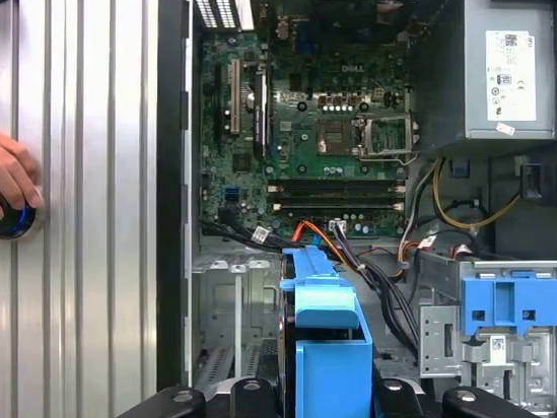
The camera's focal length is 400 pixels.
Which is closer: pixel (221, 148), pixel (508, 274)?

Pixel (508, 274), I think.

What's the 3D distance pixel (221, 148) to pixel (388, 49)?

0.234m or so.

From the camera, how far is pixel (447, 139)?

About 0.375m from the camera.

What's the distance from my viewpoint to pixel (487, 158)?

Approximately 0.487m.

